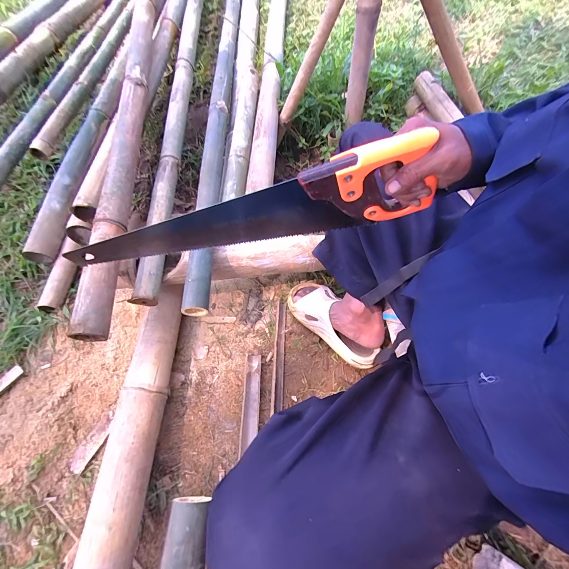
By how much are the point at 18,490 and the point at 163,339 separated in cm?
38.1

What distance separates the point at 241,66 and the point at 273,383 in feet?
3.458

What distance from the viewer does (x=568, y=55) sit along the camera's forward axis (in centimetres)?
94.3

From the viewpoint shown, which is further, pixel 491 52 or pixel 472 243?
pixel 491 52

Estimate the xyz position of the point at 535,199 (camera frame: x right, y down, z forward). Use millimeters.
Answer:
(170, -58, 185)

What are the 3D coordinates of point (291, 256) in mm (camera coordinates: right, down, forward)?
(18, -67, 660)

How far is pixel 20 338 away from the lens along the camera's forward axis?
0.661 meters

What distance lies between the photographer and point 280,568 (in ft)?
0.617

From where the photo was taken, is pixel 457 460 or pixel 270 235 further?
pixel 270 235

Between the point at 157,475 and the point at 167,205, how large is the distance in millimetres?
596

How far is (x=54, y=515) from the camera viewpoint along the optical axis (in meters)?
0.522

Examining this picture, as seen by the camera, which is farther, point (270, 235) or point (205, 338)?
point (205, 338)

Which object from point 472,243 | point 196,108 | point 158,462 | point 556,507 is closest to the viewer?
point 556,507

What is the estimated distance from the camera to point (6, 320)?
71.0 centimetres

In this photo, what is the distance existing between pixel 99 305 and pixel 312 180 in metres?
0.423

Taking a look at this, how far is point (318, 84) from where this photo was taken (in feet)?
2.815

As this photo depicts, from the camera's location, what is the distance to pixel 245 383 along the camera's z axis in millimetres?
617

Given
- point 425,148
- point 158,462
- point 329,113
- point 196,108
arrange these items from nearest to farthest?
point 425,148, point 158,462, point 329,113, point 196,108

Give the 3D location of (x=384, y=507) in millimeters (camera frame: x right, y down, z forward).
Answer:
(78, 173, 212)

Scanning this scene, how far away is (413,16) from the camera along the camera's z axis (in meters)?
1.069

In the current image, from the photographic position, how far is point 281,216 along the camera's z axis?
1.203 ft

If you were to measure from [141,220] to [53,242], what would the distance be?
224mm

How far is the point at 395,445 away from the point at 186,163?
1012 mm
